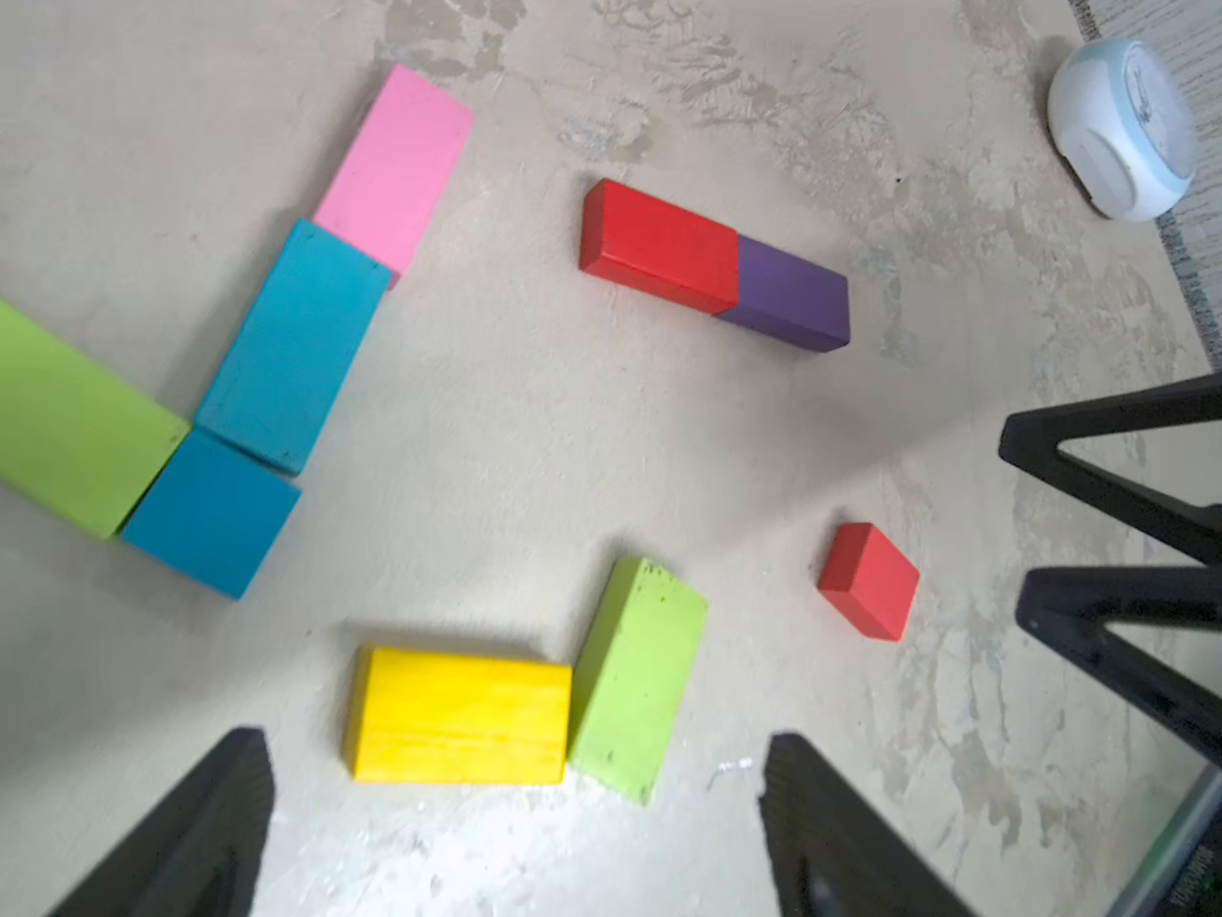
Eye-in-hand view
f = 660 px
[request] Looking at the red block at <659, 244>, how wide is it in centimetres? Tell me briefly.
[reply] Looks like 3.2 centimetres.
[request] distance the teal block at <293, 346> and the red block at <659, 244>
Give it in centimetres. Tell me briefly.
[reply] Looks like 13.0 centimetres.
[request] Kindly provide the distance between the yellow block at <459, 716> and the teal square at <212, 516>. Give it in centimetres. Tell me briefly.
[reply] roughly 7.8 centimetres
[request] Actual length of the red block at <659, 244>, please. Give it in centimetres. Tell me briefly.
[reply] About 6.2 centimetres.
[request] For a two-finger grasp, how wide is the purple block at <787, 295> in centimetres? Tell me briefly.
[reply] Best guess: 3.3 centimetres.
